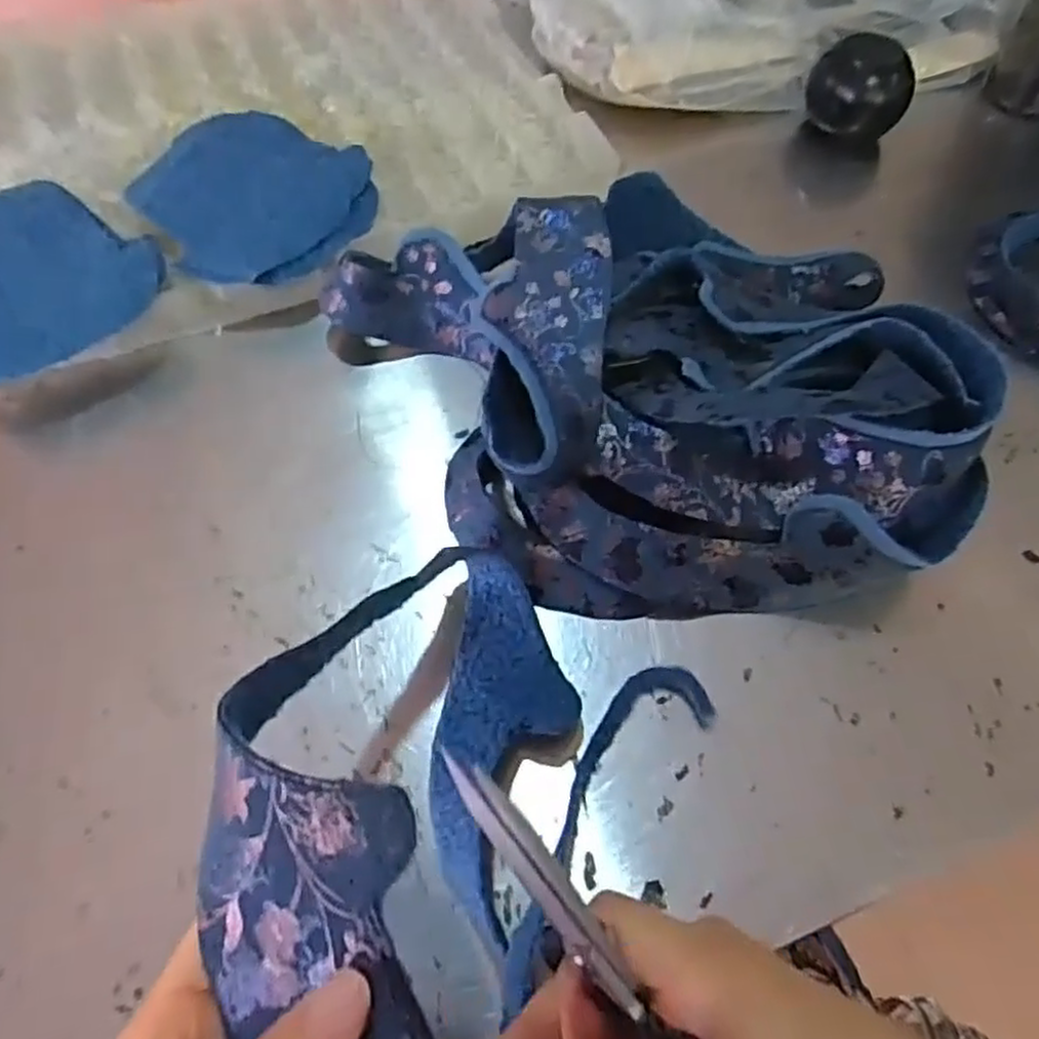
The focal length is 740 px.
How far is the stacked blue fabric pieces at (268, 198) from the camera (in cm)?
51.5
